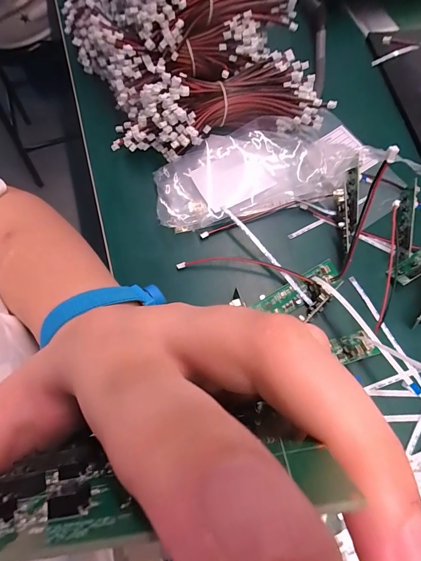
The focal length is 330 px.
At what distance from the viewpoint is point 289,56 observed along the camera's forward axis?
1.018 ft

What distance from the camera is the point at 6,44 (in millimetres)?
785

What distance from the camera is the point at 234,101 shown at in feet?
1.04

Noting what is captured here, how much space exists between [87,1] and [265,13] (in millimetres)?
177

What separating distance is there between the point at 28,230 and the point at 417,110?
1.264 ft

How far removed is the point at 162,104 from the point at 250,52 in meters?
0.10

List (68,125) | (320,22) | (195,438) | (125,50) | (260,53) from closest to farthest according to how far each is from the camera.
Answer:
1. (195,438)
2. (125,50)
3. (260,53)
4. (320,22)
5. (68,125)

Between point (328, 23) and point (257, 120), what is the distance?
0.18m

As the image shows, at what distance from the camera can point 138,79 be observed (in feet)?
1.04

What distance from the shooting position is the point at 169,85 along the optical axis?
29.8 cm

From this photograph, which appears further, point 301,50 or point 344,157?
point 301,50

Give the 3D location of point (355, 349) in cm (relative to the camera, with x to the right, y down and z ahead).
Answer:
(11.3, 5.4, 25.7)

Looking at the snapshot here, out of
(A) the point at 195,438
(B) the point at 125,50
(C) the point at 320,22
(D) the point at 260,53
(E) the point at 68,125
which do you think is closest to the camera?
(A) the point at 195,438

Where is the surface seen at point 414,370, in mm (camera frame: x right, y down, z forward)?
(159, 70, 257)

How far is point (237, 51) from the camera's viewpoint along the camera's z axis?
313 mm

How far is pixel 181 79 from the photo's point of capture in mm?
292

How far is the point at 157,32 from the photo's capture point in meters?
0.29

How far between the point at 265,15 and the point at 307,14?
7.4cm

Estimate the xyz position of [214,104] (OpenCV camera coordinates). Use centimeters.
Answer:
(0.4, -16.5, 30.9)

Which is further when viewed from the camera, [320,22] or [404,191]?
[320,22]

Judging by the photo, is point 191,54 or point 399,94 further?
point 399,94

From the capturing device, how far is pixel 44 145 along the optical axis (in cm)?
106.2

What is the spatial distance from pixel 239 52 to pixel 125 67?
0.358ft
